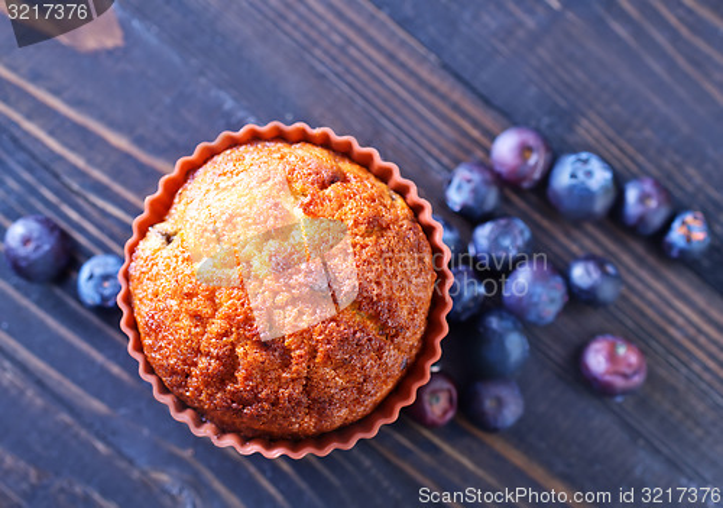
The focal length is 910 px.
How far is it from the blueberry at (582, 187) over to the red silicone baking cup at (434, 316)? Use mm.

50 mm

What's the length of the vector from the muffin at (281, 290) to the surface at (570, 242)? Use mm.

84 mm

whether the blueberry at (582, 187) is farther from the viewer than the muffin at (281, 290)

Yes

